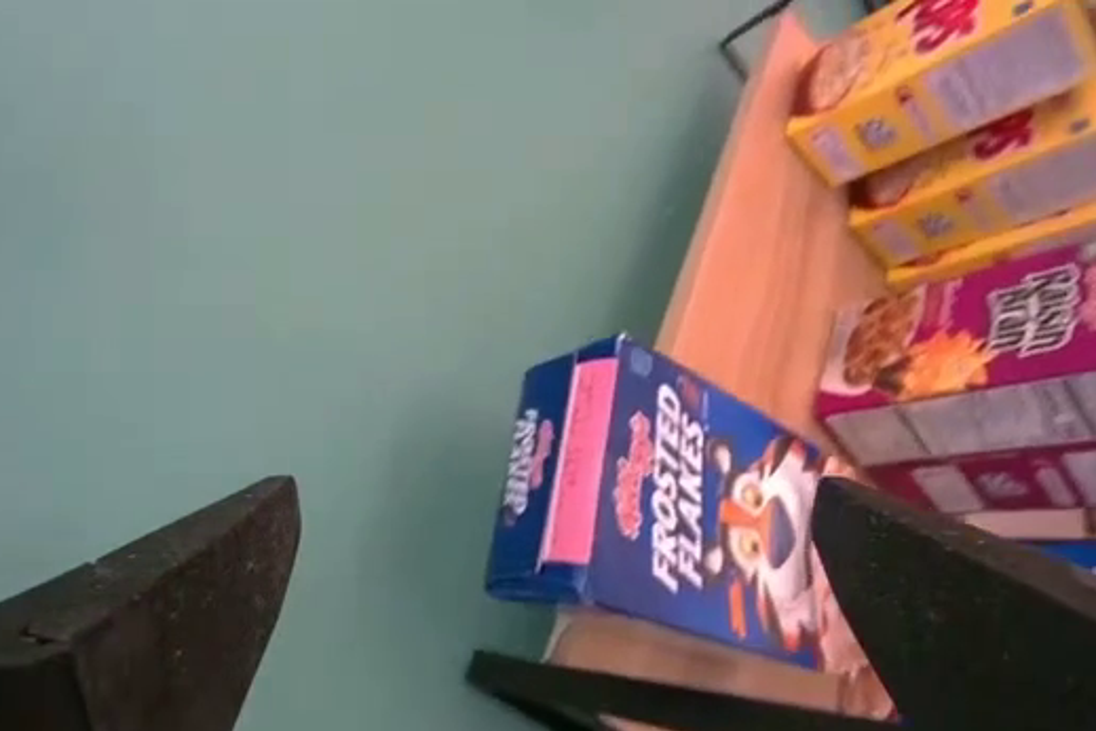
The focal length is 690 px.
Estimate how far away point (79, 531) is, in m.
0.18
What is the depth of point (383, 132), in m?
0.26
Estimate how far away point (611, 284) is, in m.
0.32
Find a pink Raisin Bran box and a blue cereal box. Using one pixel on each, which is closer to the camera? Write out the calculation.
Pink Raisin Bran box: at (991, 400), depth ~ 26.4 cm
Blue cereal box: at (653, 516), depth ~ 17.6 cm
Compare the depths: 17.6 < 26.4
Answer: blue cereal box
